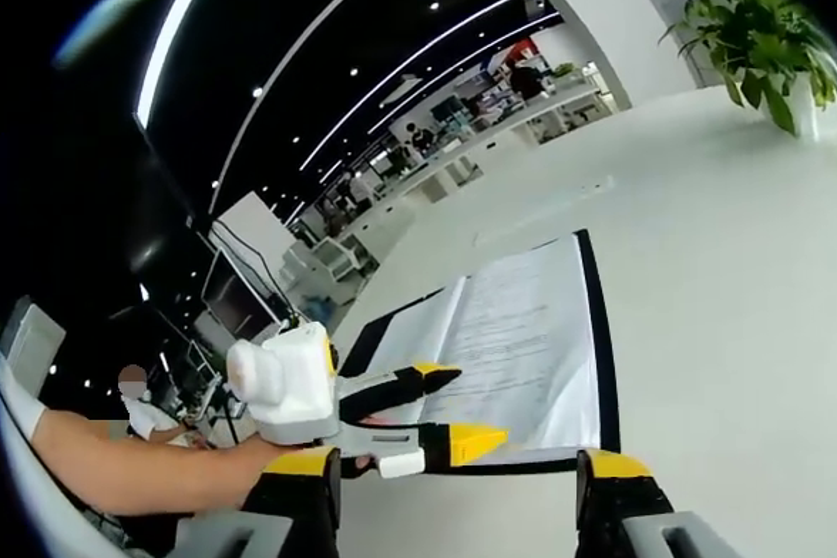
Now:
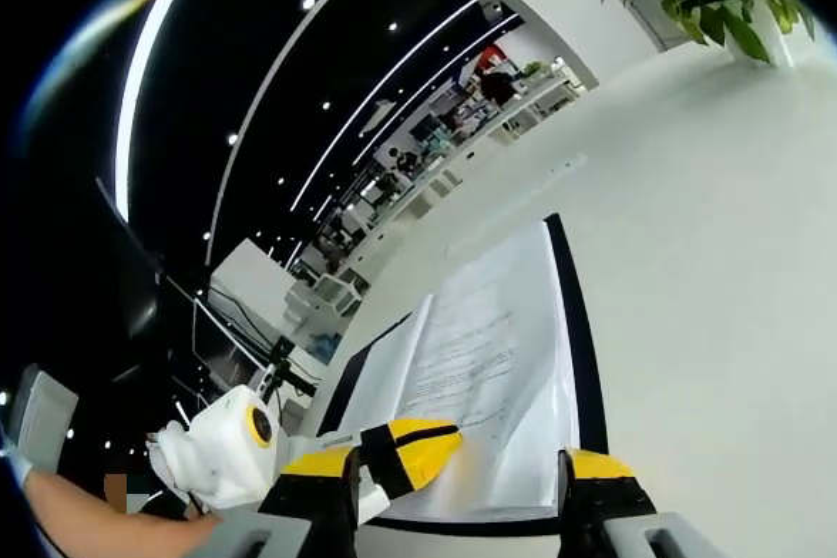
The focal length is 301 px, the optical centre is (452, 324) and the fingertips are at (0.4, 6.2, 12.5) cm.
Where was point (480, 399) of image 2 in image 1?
[518, 369]
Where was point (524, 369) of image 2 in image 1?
[559, 351]
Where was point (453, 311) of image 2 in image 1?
[489, 295]
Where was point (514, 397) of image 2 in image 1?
[550, 372]
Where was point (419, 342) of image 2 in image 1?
[454, 317]
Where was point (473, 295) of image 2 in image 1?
[508, 285]
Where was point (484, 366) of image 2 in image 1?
[521, 344]
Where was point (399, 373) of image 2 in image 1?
[433, 342]
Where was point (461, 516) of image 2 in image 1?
[500, 459]
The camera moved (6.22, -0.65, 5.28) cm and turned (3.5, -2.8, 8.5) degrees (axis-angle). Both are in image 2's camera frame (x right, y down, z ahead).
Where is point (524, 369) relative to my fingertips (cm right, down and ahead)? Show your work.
Same point in image 1: (559, 351)
Lens distortion: small
Corrected for the turn = (559, 351) rotated by (-3.5, 2.8, -8.5) degrees = (581, 353)
Disparity in x = 581 - 524 = 57 px
Pixels from centre = 581 - 452 = 129 px
Depth = (focal length * move right - pixels from centre * move ahead) / disparity = (301 * 6.22 - 129 * 5.28) / 57 = (1872.22 - 681.12) / 57 = 1191.1 / 57 = 20.9 cm
Right of the camera: about 5.2 cm
Down from the camera: about 3.2 cm
From the fingertips = (right, down, depth) - fingertips = (5.2, 3.2, 20.9) - (0.4, 6.2, 12.5) = (4.8, -3.0, 8.4) cm
Would the fingertips close on that exact spot? no
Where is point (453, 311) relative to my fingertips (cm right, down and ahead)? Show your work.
Same point in image 1: (489, 295)
Lens distortion: small
Corrected for the turn = (489, 295) rotated by (-3.5, 2.8, -8.5) degrees = (500, 307)
Disparity in x = 500 - 453 = 47 px
Pixels from centre = 500 - 452 = 48 px
Depth = (focal length * move right - pixels from centre * move ahead) / disparity = (301 * 6.22 - 48 * 5.28) / 47 = (1872.22 - 253.44) / 47 = 1618.78 / 47 = 34.4 cm
Right of the camera = (x - centre x) * depth / focal length = (453 - 452) * 34.4 / 301 = 0.1 cm
Down from the camera = (y - centre y) * depth / focal length = (311 - 324) * 34.4 / 301 = -1.5 cm
From the fingertips = (right, down, depth) - fingertips = (0.1, -1.5, 34.4) - (0.4, 6.2, 12.5) = (-0.3, -7.7, 21.9) cm
Would the fingertips close on that exact spot? no
